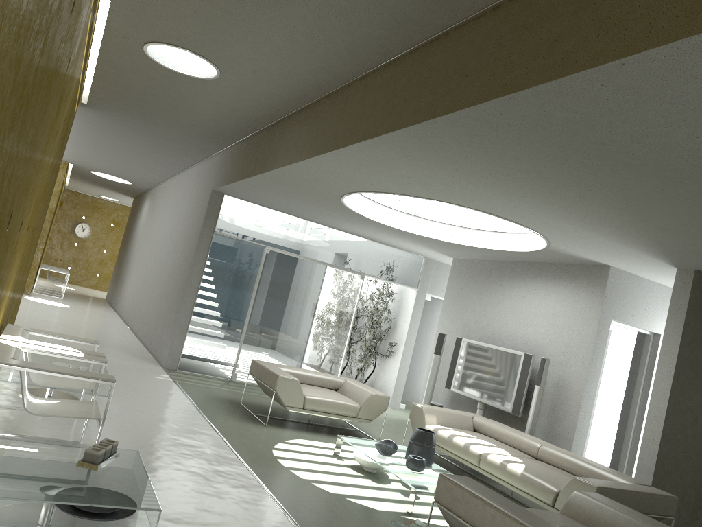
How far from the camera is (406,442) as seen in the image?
7781 millimetres

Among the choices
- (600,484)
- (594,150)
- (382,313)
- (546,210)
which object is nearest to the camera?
(594,150)

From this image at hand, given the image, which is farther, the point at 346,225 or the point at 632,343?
the point at 346,225

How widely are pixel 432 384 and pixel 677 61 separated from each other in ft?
23.8

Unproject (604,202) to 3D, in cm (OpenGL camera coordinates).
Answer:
(192, 47, -462)

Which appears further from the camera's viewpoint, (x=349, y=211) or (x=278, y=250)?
(x=278, y=250)

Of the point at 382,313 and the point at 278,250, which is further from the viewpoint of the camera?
the point at 382,313

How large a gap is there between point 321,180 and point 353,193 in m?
0.42

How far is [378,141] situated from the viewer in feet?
14.7

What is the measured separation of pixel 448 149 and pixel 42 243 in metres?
12.9

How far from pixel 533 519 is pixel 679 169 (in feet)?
7.12

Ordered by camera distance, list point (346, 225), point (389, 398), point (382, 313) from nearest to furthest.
point (389, 398)
point (346, 225)
point (382, 313)

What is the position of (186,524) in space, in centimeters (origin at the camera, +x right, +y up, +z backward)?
(-96, -152, -354)

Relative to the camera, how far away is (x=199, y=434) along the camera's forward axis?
5.64 m

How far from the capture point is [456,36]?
3752mm

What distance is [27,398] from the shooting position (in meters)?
3.94

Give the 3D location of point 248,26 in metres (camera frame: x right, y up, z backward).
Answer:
(-0.76, 1.76, -4.53)

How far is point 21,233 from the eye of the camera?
3.82 meters

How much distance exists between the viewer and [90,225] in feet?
72.8

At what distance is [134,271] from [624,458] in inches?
443

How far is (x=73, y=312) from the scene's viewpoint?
13.1 m

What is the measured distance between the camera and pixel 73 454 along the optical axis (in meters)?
3.35

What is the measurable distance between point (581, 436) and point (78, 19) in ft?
21.3
